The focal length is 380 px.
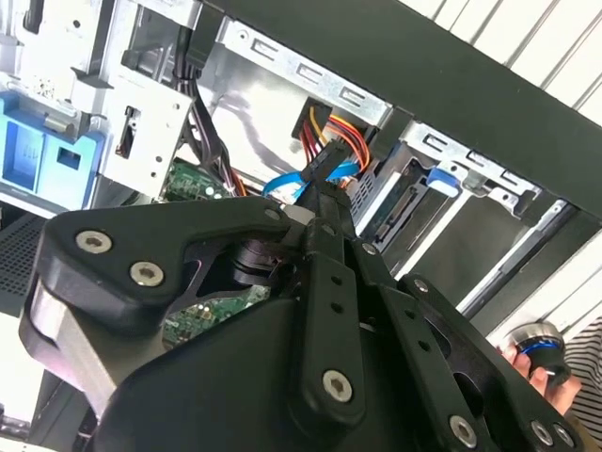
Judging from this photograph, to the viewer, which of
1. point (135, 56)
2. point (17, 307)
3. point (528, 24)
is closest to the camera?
point (135, 56)

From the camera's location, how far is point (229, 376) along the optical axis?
6.4 centimetres

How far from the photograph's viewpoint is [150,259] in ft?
0.24

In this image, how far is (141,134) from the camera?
0.19 m

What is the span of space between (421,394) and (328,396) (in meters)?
0.02

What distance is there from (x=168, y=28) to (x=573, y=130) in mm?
206

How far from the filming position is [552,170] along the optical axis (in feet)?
0.59

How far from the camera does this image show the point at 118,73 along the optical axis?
17.6cm

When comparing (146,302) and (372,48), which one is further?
(372,48)

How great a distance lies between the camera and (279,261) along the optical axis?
0.378ft

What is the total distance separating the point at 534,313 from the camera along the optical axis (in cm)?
45.3

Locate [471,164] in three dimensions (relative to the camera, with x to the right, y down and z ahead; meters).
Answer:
(0.086, -0.030, 0.186)

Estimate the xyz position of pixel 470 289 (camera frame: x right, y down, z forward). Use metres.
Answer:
(0.107, 0.041, 0.231)

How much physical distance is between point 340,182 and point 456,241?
0.10 metres

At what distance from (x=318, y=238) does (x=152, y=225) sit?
5.0 cm

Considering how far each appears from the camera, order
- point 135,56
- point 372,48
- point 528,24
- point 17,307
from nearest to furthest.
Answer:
point 372,48, point 135,56, point 17,307, point 528,24

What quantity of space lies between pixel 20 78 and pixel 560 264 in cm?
29.7

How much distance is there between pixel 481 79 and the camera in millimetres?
161

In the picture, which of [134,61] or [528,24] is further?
[528,24]

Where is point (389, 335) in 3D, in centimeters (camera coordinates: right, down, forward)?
(2.2, 2.7, 8.9)

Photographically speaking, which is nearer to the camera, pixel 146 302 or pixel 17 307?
pixel 146 302

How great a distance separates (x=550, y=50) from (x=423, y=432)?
0.37 meters

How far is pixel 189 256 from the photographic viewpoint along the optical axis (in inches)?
3.54
